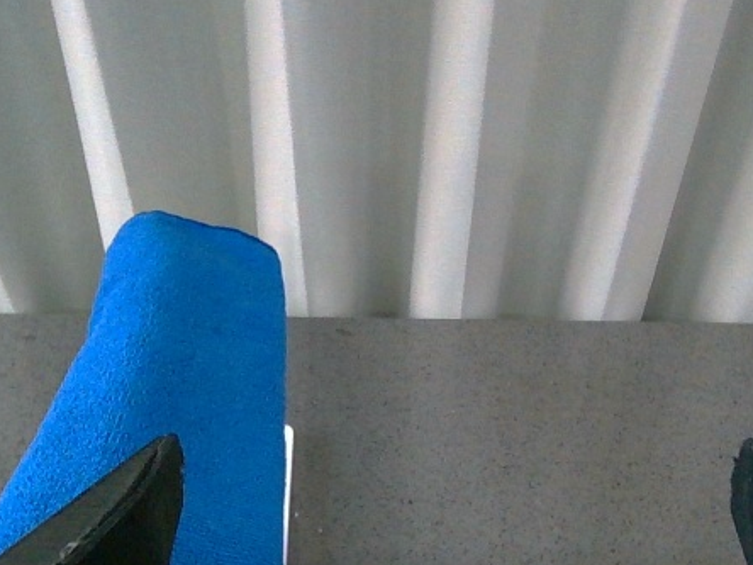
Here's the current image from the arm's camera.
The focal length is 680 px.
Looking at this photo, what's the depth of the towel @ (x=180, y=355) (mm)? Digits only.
340
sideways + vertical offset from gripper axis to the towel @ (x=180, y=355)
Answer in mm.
left 113 / down 115
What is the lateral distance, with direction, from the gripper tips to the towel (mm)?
left 113
